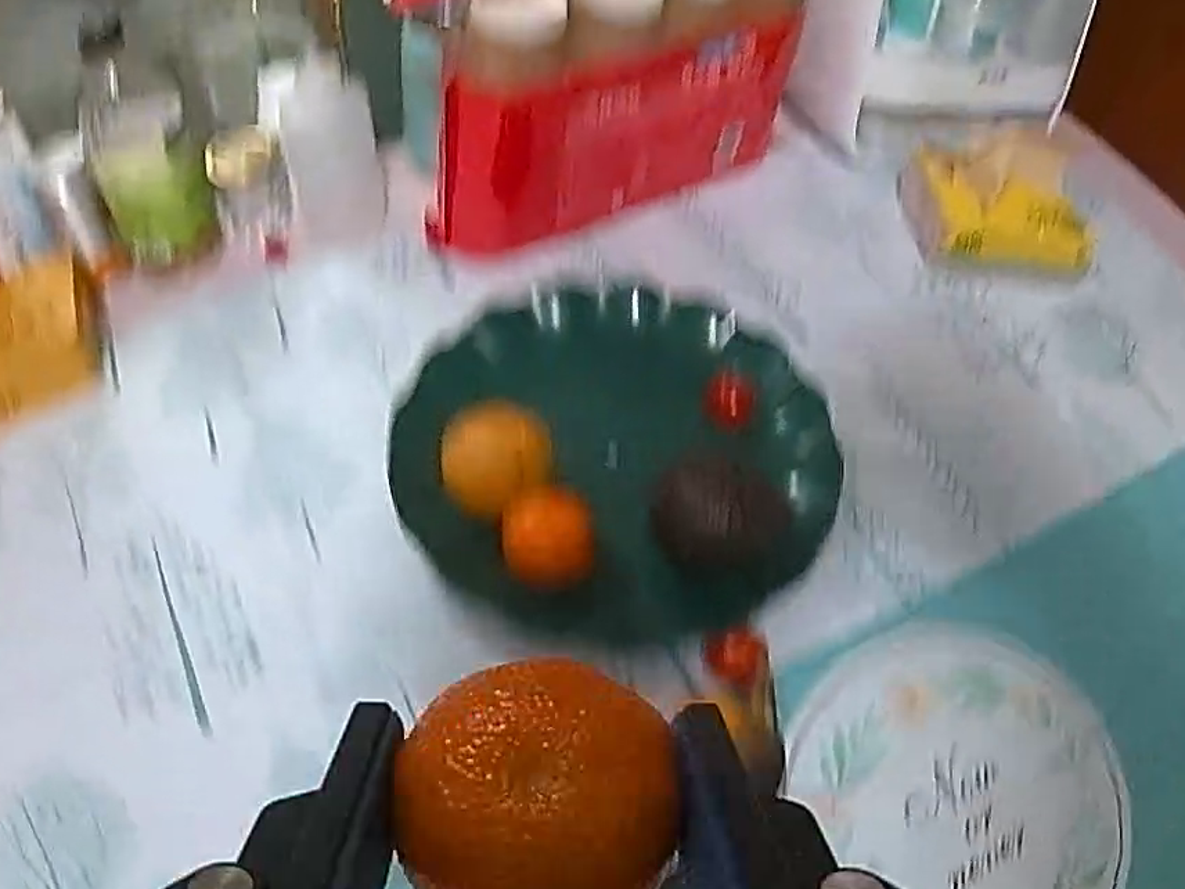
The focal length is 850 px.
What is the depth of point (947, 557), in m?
0.425
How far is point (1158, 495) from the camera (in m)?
0.441
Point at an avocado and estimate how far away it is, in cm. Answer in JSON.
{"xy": [719, 513], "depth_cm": 38.2}
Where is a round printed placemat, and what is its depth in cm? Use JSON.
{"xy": [958, 796], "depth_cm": 35.4}
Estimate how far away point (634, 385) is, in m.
0.485
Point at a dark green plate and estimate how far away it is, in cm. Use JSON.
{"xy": [785, 436], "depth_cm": 45.2}
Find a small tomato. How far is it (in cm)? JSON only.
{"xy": [730, 398], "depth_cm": 45.7}
